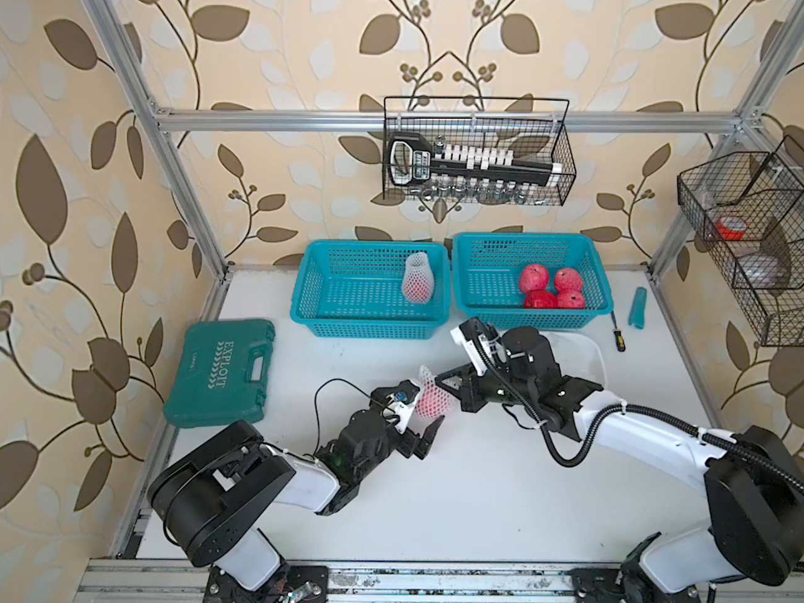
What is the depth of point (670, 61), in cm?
85.8
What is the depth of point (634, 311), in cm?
112.7
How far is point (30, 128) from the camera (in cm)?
66.5
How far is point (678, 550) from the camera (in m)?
0.571
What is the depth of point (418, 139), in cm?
81.1
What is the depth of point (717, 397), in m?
1.031
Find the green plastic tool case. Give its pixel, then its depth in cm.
(222, 377), 96.3 cm
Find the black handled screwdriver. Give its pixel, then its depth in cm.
(621, 345), 105.9 cm
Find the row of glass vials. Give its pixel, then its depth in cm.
(442, 189), 90.2 cm
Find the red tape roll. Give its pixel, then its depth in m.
(732, 228), 0.824 m
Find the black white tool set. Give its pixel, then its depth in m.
(415, 159), 0.851 m
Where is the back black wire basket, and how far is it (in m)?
(454, 151), 0.826 m
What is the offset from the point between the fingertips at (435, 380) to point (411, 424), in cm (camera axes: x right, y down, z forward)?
-4.3, 6.9, -4.7
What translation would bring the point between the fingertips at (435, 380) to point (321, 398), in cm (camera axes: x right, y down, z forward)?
-19.3, 1.9, -7.2
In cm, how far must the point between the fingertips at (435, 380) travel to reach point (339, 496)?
26.0
